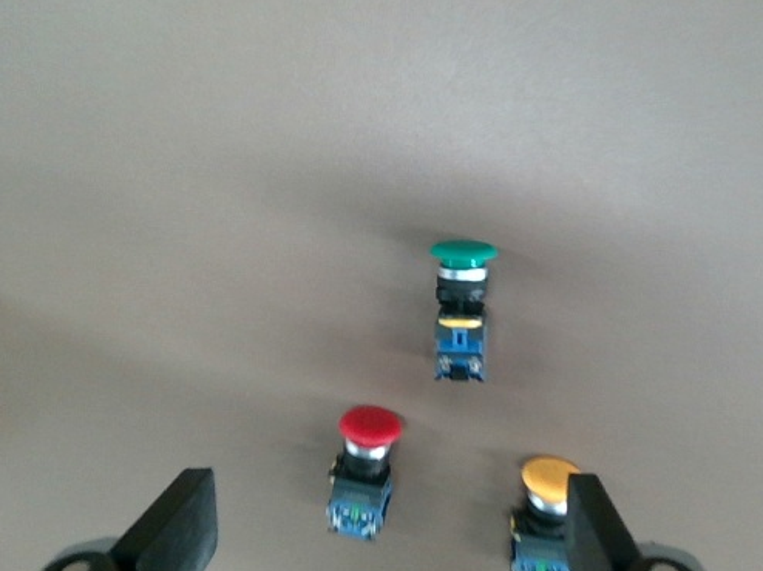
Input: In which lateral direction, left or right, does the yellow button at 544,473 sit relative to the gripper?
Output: right
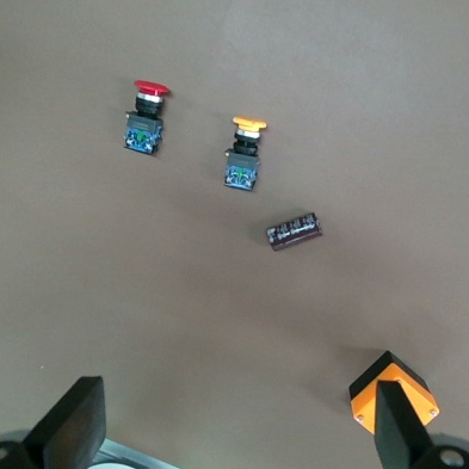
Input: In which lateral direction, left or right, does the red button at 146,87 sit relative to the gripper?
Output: left
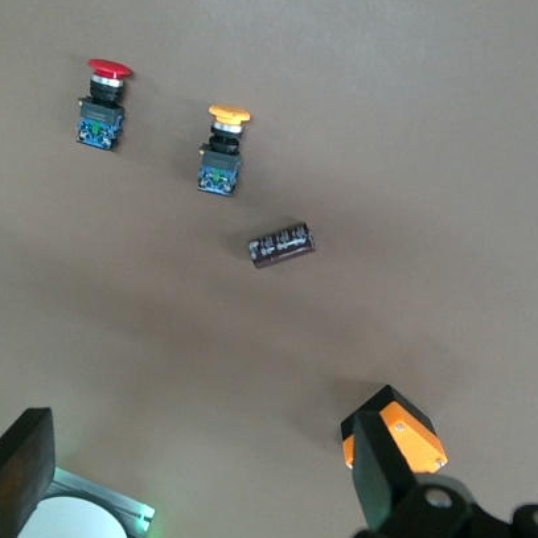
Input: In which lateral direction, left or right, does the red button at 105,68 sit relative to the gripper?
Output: left
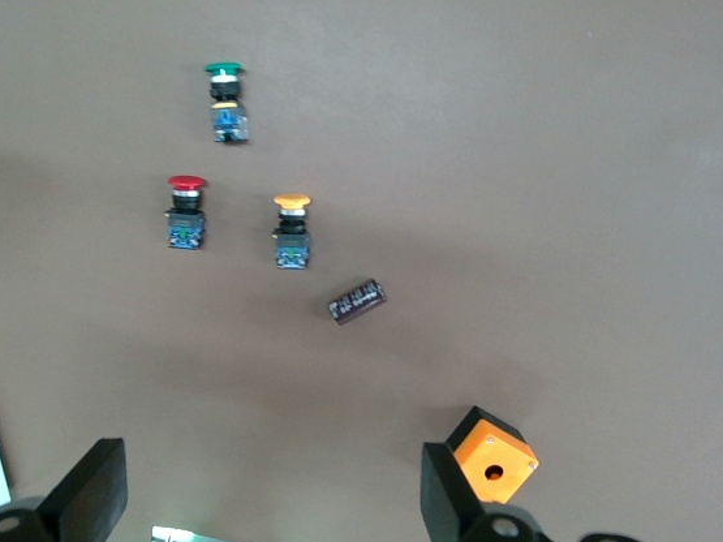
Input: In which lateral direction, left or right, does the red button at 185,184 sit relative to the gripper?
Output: left
